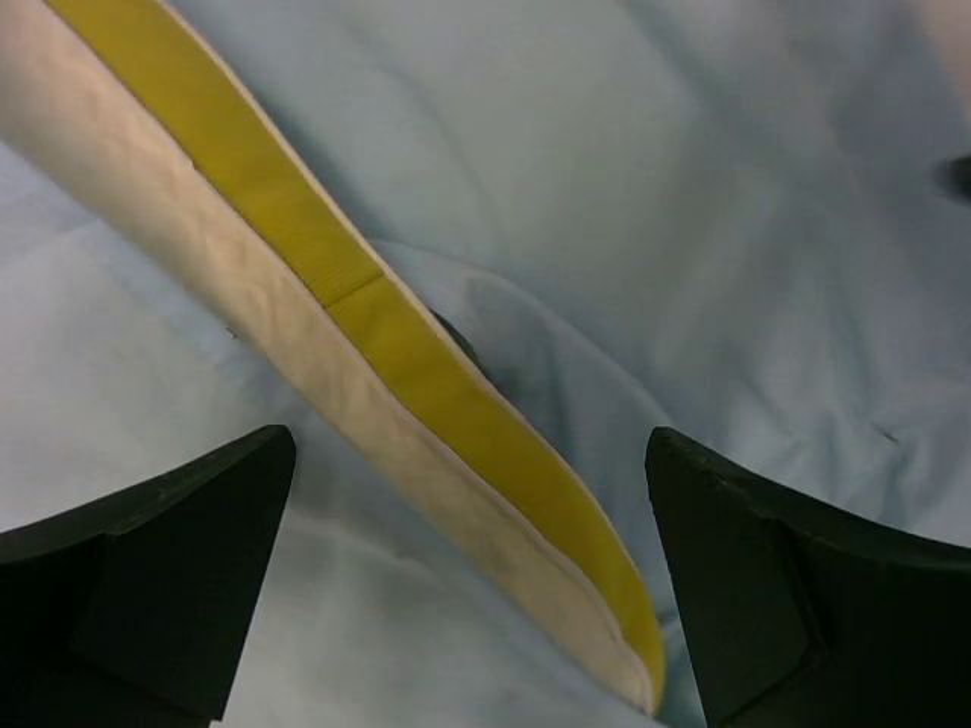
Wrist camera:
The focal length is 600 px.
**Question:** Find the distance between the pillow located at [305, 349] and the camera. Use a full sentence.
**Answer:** In camera coordinates, the pillow located at [305, 349] has a depth of 14.8 cm.

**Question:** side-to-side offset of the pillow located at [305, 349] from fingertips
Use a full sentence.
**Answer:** Centering the tool tip on the pillow located at [305, 349] calls for a sideways translation of 4.0 cm left.

